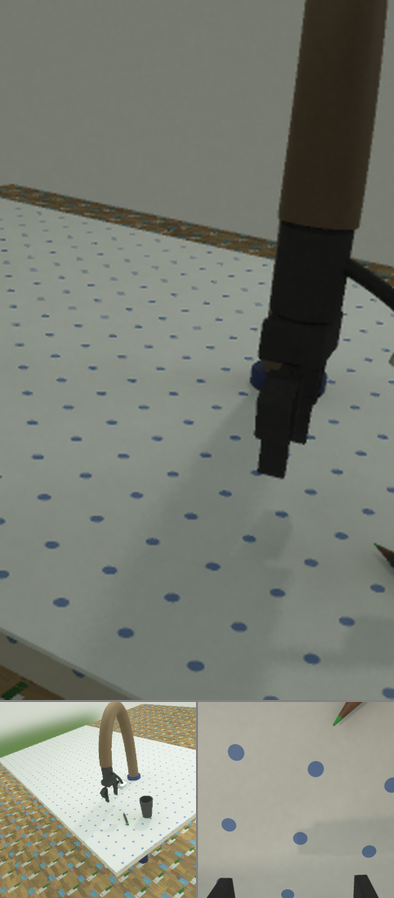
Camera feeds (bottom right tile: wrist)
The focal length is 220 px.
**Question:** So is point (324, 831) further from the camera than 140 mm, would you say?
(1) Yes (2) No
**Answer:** (1) Yes

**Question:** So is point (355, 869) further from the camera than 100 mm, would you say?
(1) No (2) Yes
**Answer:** (2) Yes

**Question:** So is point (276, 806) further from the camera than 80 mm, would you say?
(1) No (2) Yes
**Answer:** (2) Yes

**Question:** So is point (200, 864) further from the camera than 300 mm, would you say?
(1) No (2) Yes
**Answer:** (1) No

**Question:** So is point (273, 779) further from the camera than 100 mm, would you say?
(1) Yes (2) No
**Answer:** (1) Yes

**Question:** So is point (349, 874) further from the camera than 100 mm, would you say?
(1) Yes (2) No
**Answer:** (1) Yes

